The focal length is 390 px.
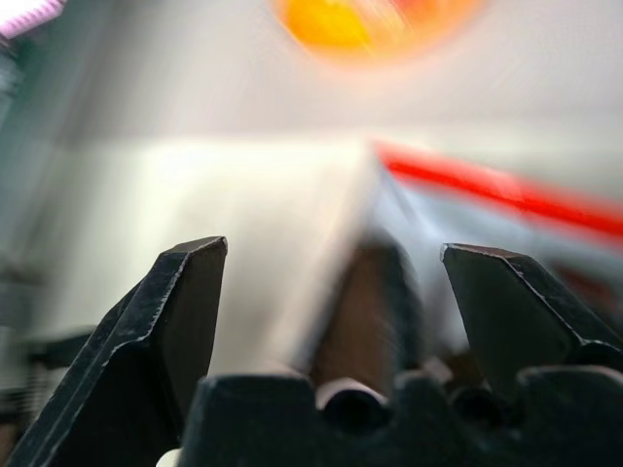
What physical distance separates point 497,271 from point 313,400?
0.05 m

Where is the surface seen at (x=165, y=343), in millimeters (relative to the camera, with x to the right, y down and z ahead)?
(-22, 18, 61)

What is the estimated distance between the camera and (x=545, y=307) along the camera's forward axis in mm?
65

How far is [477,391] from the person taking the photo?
5.5 cm

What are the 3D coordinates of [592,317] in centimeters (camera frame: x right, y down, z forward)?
(4.7, 1.4, 6.3)

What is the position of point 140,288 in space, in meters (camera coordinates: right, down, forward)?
(-0.029, 0.010, 0.067)

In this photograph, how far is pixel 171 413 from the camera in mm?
65

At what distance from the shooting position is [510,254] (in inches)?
3.20

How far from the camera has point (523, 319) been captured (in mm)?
71

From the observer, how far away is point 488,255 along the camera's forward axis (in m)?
0.08

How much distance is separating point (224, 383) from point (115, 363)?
17 mm

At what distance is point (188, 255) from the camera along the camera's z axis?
7.5 centimetres

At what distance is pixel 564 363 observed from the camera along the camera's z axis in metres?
0.06

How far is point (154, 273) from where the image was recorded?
0.07 metres
